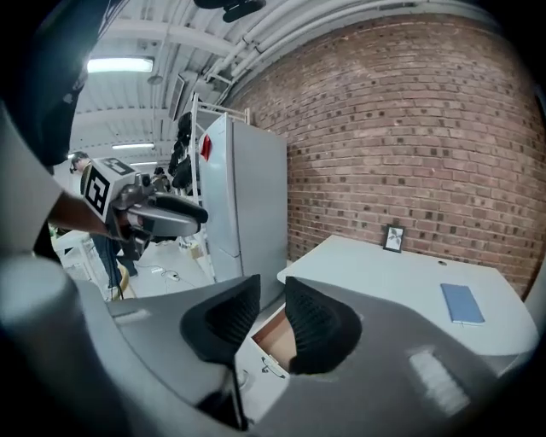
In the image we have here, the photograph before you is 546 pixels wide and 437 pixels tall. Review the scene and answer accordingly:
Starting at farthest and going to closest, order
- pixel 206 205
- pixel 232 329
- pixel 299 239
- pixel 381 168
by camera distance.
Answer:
pixel 299 239
pixel 206 205
pixel 381 168
pixel 232 329

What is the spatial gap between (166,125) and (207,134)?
10.158 ft

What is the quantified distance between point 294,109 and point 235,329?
1.264 metres

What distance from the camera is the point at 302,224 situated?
3.441 ft

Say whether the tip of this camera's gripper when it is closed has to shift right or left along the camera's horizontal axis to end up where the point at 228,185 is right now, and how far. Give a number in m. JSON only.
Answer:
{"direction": "left", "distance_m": 0.223}

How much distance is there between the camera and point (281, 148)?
905mm

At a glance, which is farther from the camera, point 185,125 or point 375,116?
point 185,125

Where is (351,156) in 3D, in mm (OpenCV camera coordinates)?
(486, -368, 691)

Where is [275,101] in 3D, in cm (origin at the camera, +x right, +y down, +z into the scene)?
(3.2, -107.7, 98.0)

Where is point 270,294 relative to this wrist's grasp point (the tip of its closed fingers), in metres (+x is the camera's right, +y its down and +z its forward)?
(-0.016, 0.642, 0.942)

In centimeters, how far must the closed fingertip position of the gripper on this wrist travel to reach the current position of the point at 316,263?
52.6

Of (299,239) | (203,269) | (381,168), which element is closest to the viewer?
(381,168)

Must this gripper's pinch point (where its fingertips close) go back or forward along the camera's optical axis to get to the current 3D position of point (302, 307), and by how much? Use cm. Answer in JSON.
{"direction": "back", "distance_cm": 2.8}

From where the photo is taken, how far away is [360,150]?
0.642m

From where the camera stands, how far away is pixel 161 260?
1536mm

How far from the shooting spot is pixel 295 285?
92mm

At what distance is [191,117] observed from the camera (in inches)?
33.01

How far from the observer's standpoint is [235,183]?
67.4 centimetres

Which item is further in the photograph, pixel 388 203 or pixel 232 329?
pixel 388 203

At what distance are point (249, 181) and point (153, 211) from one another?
2.095ft

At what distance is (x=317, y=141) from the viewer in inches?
32.23

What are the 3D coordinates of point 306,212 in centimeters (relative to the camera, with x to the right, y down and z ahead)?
(26.9, -2.3, 100.0)

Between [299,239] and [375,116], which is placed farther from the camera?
[299,239]

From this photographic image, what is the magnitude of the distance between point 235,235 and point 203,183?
49.4cm

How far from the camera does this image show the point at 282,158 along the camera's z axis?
0.933 metres

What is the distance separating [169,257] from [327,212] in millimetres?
2235

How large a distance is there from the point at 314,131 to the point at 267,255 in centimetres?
98.2
